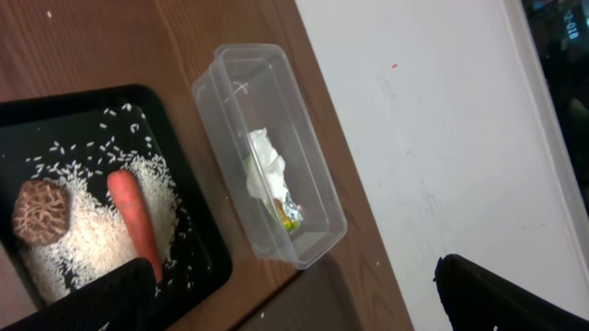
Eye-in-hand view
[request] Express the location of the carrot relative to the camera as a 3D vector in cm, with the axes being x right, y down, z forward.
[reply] (-19.5, 2.4, 33.4)
